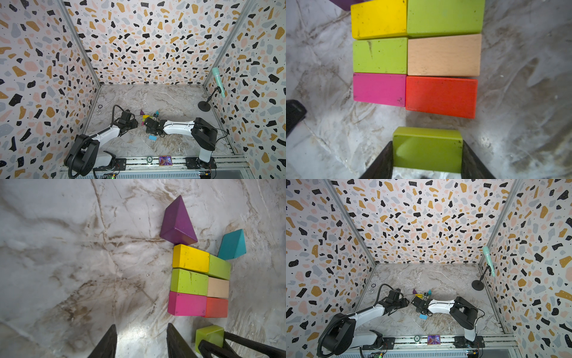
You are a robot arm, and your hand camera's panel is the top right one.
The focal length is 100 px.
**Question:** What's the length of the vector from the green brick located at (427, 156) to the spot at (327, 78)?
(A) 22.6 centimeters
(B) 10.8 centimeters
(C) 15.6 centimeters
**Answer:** (C) 15.6 centimeters

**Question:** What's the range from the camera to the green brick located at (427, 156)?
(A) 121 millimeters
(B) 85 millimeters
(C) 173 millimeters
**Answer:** (B) 85 millimeters

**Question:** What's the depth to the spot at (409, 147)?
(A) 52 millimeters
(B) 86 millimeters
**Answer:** (B) 86 millimeters

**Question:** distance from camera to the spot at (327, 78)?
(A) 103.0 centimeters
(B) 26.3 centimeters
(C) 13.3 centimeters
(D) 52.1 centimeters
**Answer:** (C) 13.3 centimeters

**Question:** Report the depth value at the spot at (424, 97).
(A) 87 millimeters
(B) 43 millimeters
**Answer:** (A) 87 millimeters

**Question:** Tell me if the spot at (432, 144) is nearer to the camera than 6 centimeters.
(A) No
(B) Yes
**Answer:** (A) No

